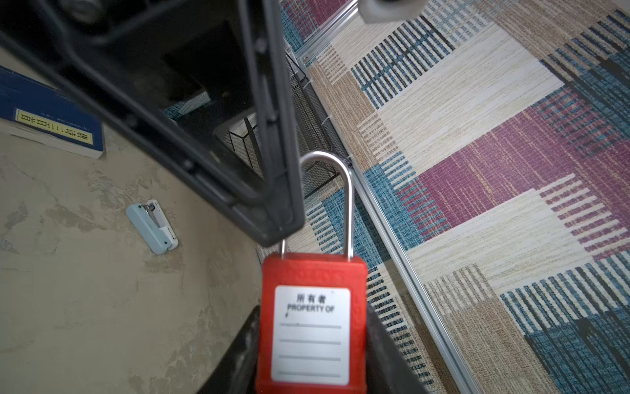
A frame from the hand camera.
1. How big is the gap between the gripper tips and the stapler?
~0.448m
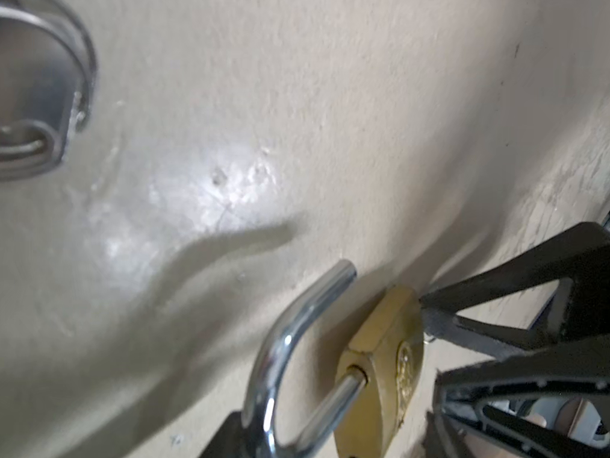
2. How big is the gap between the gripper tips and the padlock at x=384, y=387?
~0.040m
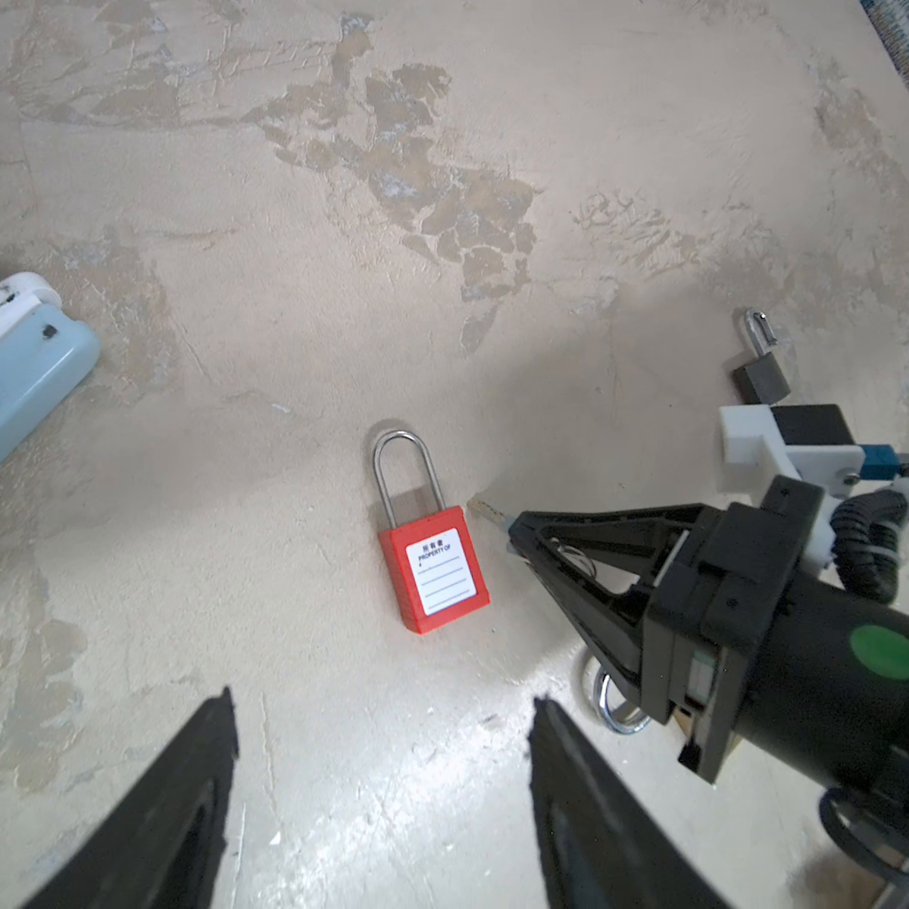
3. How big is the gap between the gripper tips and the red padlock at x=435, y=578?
~0.140m
